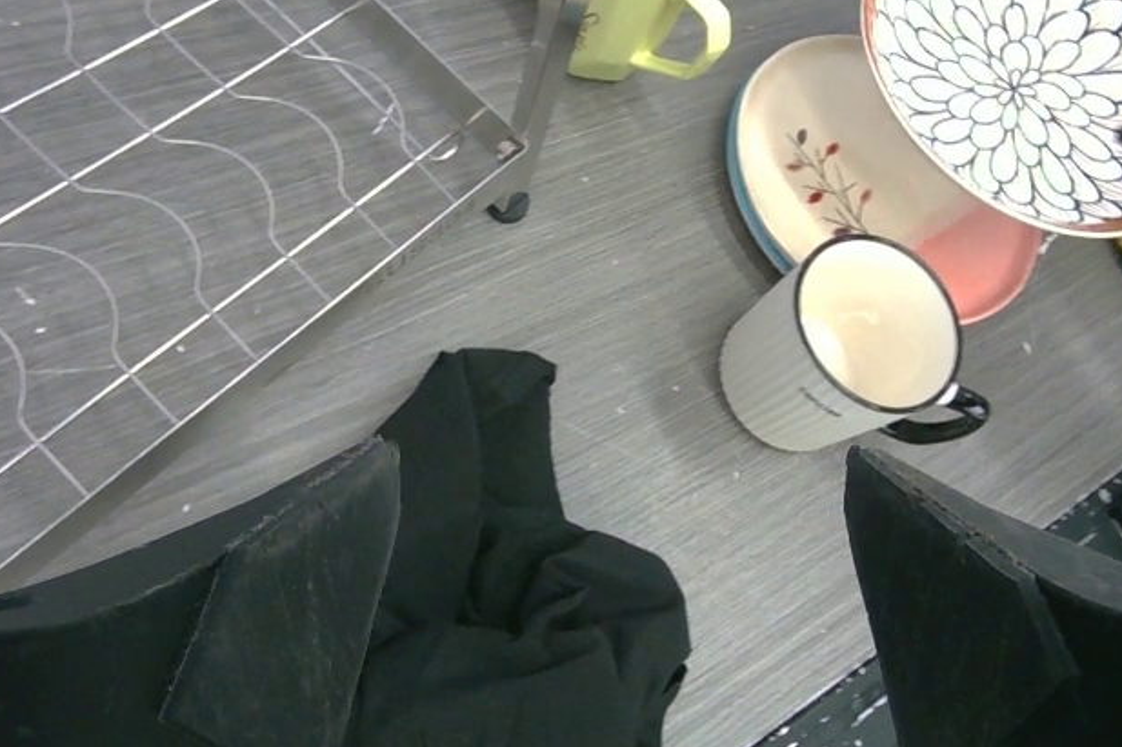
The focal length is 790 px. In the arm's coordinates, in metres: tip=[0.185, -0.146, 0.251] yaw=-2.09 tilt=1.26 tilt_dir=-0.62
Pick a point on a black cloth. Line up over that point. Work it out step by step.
Black cloth: pixel (528, 638)
Spot straight below the gripper: (480, 569)
Gap right in the picture ≈ 0.012 m
Gap up in the picture ≈ -0.029 m
Picture right, in the arm's axes = (cos(yaw), sin(yaw)) = (cos(-2.09), sin(-2.09)) = (-0.496, -0.868)
Picture up, in the arm's axes = (-sin(yaw), cos(yaw)) = (0.868, -0.496)
Move = gap right × picture right + gap up × picture up = 0.012 × (-0.496, -0.868) + (-0.029) × (0.868, -0.496) = (-0.031, 0.004) m
New position = tip + move = (0.185, -0.146) + (-0.031, 0.004) = (0.154, -0.142) m
Length of the move = √((-0.031)² + 0.004²) = 0.031 m
Lined up to begin with (within 0.02 m)? 0.031 ≥ 0.02, so no
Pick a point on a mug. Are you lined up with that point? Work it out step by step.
Mug: pixel (811, 369)
Spot straight below the gripper: (480, 569)
Gap right in the picture ≈ 0.131 m
Gap up in the picture ≈ 0.084 m
Picture right, in the arm's axes = (cos(yaw), sin(yaw)) = (cos(-2.09), sin(-2.09)) = (-0.496, -0.868)
Picture up, in the arm's axes = (-sin(yaw), cos(yaw)) = (0.868, -0.496)
Move = gap right × picture right + gap up × picture up = 0.131 × (-0.496, -0.868) + 0.084 × (0.868, -0.496) = (0.008, -0.155) m
New position = tip + move = (0.185, -0.146) + (0.008, -0.155) = (0.193, -0.301) m
Length of the move = √(0.008² + (-0.155)²) = 0.155 m
Lined up (within 0.02 m)? 0.155 ≥ 0.02, so no
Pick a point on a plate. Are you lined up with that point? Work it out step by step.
Plate: pixel (1031, 46)
Spot straight below the gripper: (480, 569)
Gap right in the picture ≈ 0.277 m
Gap up in the picture ≈ 0.287 m
Picture right, in the arm's axes = (cos(yaw), sin(yaw)) = (cos(-2.09), sin(-2.09)) = (-0.496, -0.868)
Picture up, in the arm's axes = (-sin(yaw), cos(yaw)) = (0.868, -0.496)
Move = gap right × picture right + gap up × picture up = 0.277 × (-0.496, -0.868) + 0.287 × (0.868, -0.496) = (0.112, -0.383) m
New position = tip + move = (0.185, -0.146) + (0.112, -0.383) = (0.297, -0.529) m
Length of the move = √(0.112² + (-0.383)²) = 0.399 m
Lined up (within 0.02 m)? 0.399 ≥ 0.02, so no
